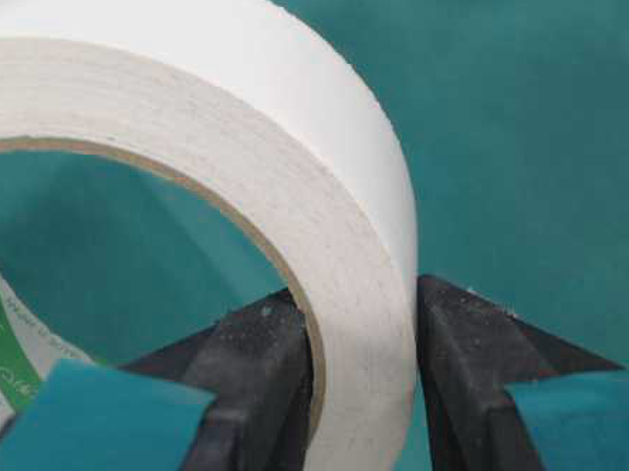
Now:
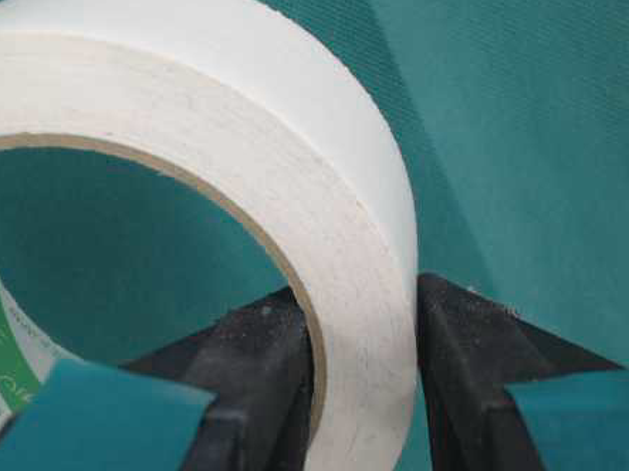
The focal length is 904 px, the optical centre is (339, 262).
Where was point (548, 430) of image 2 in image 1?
on the gripper
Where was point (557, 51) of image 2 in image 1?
hidden
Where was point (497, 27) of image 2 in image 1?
hidden
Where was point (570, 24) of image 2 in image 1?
hidden
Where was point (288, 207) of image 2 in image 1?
moved
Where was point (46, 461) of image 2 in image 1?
on the gripper
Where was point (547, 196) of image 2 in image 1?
hidden
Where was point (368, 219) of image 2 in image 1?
moved
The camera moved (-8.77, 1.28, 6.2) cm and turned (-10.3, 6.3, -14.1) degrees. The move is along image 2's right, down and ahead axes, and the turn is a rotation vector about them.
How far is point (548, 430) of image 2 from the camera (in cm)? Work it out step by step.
Same point in image 1: it moves with the camera, so can't triangulate
Estimated depth ≈ 8.4 cm
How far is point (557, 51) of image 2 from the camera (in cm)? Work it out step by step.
Same point in image 1: hidden, so can't triangulate
Estimated depth ≈ 25.2 cm
